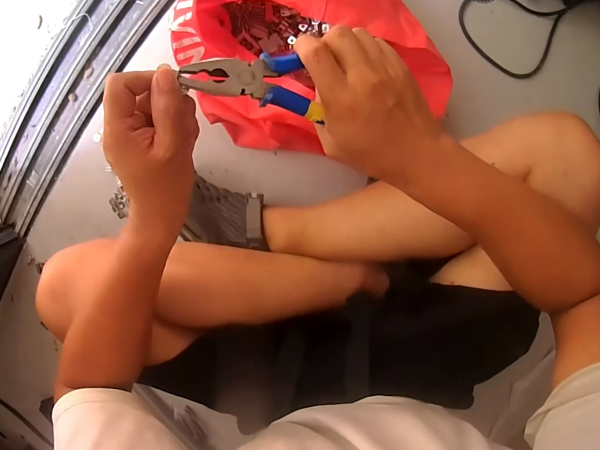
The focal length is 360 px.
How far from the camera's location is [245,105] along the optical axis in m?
0.415

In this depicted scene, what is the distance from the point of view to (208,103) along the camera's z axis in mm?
456

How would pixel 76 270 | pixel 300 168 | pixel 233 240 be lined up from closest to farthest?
1. pixel 76 270
2. pixel 233 240
3. pixel 300 168

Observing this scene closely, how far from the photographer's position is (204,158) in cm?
54.5

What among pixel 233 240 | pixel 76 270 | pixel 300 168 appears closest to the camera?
pixel 76 270

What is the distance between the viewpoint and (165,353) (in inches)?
15.25

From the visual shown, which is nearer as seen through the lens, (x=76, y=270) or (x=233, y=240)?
(x=76, y=270)

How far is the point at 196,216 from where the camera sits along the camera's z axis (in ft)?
1.531

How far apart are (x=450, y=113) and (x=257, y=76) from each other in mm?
379

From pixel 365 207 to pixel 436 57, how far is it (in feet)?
0.713

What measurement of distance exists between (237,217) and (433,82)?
0.319m

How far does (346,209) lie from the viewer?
17.41 inches

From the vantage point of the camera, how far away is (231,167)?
0.549 m

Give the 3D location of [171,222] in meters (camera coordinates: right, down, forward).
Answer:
(-0.104, -0.002, 0.277)

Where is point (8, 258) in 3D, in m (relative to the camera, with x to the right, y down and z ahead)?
(-0.634, 0.089, 0.595)

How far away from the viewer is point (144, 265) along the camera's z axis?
0.925 feet

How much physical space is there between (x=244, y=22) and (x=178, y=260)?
0.361m

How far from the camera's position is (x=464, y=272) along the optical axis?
15.30 inches

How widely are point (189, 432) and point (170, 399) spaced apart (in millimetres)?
93

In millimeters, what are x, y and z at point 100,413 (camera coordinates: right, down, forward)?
(-175, 183, 262)

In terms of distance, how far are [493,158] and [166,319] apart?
40.5 cm
